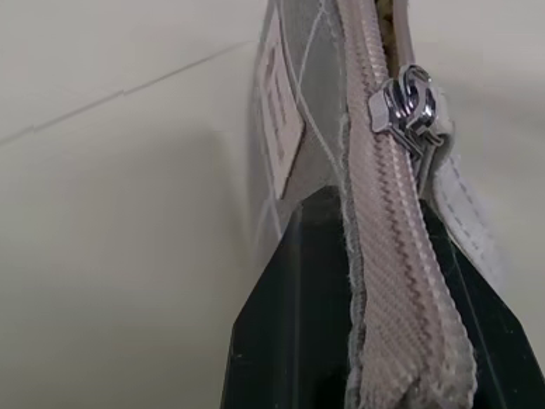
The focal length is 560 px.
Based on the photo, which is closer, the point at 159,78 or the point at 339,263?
the point at 339,263

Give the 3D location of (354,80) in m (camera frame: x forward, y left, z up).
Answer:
(0.078, -0.012, 0.018)

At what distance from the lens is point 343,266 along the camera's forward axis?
6.6cm

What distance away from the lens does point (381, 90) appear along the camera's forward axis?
0.243 ft

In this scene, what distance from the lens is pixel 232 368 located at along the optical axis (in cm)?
6.3

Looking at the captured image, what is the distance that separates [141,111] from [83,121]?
0.088ft

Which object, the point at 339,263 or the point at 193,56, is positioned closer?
the point at 339,263

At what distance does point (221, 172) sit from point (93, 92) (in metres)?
0.088

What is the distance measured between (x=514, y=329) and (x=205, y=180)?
181mm

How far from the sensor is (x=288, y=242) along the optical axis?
0.073 metres

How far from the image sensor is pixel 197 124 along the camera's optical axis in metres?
0.265

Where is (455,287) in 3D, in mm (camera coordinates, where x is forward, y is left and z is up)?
(64, -21, -10)

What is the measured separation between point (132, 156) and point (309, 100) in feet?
0.493

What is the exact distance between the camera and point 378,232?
63 millimetres

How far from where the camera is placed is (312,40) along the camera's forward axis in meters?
0.105

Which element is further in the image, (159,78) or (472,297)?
(159,78)

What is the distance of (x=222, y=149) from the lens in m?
0.252

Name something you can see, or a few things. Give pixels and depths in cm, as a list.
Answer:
- metal zipper slider [410, 106]: 7.1 cm
